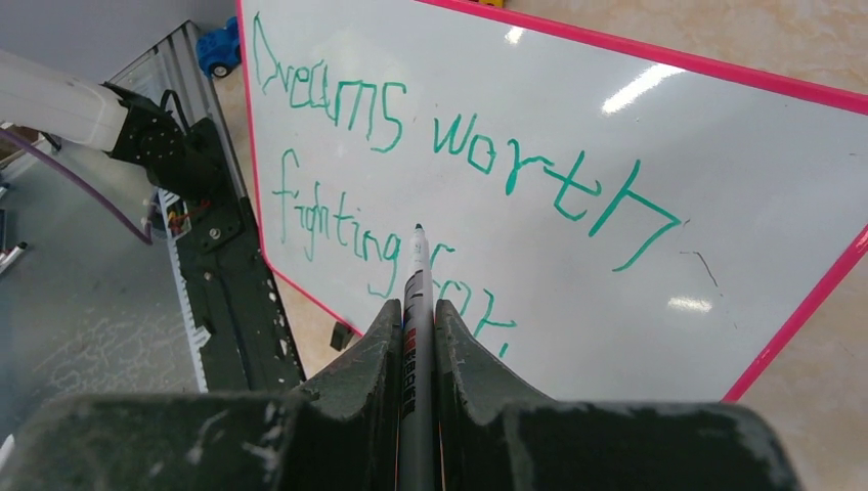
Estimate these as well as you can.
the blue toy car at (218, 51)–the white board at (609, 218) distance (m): 0.61
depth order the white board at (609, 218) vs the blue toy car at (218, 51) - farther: blue toy car
